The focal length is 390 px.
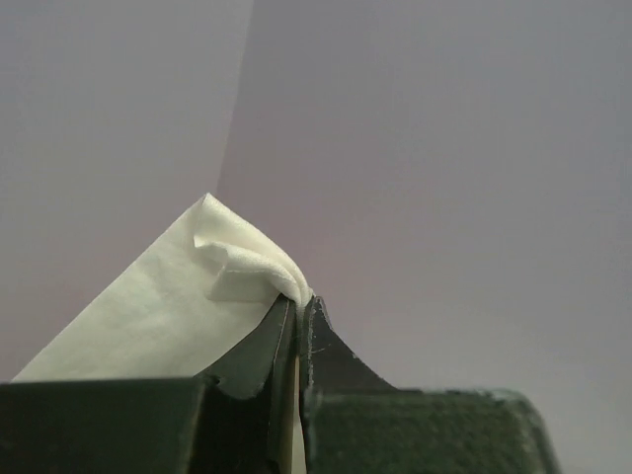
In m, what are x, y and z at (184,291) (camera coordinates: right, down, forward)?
(-0.054, 0.020, 0.151)

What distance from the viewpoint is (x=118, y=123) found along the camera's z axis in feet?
1.115

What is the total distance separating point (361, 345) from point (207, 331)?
0.565m

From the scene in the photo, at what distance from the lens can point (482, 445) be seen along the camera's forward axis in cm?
3.0

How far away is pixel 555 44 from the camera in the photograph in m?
0.392

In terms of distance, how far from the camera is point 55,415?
32 millimetres

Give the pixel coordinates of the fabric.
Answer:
(232, 267)

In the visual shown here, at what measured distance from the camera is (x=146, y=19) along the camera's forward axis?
31.7cm

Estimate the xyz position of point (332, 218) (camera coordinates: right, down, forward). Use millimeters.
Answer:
(15, -32, 575)

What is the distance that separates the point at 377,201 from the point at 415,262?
107 millimetres

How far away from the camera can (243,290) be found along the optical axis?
14.6 cm

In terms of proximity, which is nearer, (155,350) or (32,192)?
(155,350)

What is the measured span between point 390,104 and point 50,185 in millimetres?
365

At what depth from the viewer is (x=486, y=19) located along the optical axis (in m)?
0.402

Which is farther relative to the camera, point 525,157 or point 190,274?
point 525,157

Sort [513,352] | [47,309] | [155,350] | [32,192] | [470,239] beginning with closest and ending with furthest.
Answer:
[155,350]
[32,192]
[47,309]
[470,239]
[513,352]

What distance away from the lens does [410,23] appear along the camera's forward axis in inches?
16.69

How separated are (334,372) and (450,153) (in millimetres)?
451
